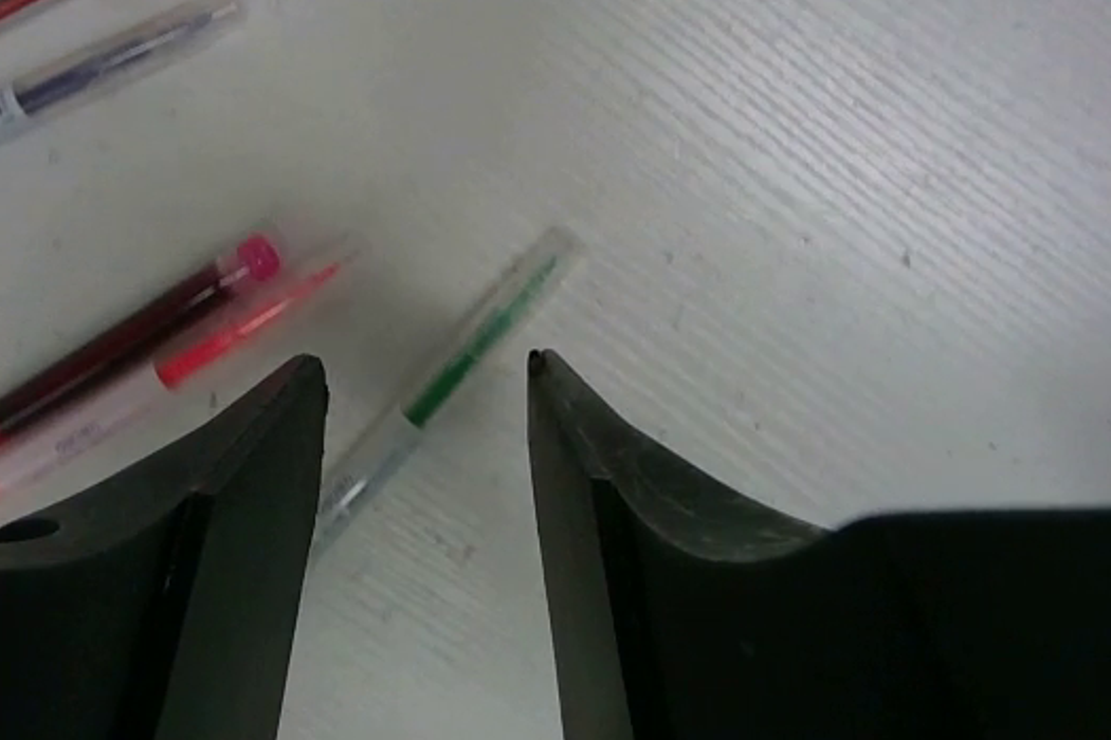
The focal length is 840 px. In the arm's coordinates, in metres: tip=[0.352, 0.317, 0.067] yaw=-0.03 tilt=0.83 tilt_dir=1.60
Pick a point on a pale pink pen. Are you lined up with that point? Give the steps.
Pale pink pen: pixel (115, 409)
Spot straight below the gripper: (442, 342)
Gap right in the picture ≈ -0.075 m
Gap up in the picture ≈ -0.015 m
Picture right, in the arm's axes = (cos(yaw), sin(yaw)) = (cos(-0.03), sin(-0.03)) = (1.000, -0.030)
Picture up, in the arm's axes = (-sin(yaw), cos(yaw)) = (0.030, 1.000)
Move = gap right × picture right + gap up × picture up = -0.075 × (1.000, -0.030) + (-0.015) × (0.030, 1.000) = (-0.075, -0.013) m
Goal = tip + move = (0.352, 0.317) + (-0.075, -0.013) = (0.277, 0.304) m
Distance to move = √((-0.075)² + (-0.013)²) = 0.076 m
Lined up (within 0.02 m)? 0.076 ≥ 0.02, so no
